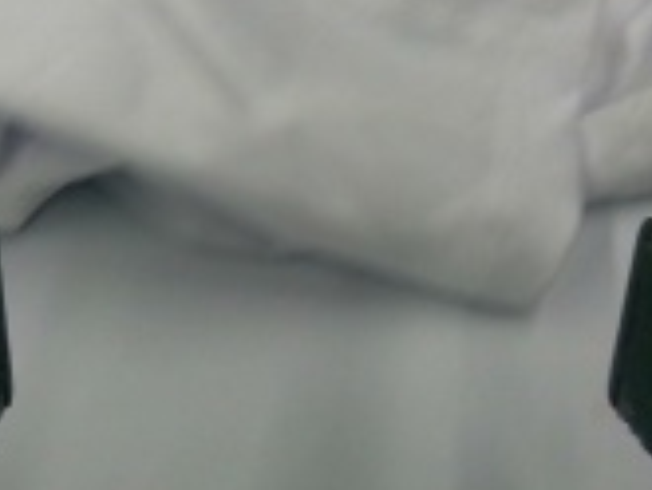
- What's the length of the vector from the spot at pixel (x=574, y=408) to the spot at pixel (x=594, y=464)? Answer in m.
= 0.010
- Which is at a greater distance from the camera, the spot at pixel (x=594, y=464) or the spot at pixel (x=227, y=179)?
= spot at pixel (x=227, y=179)
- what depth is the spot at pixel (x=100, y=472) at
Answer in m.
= 0.141
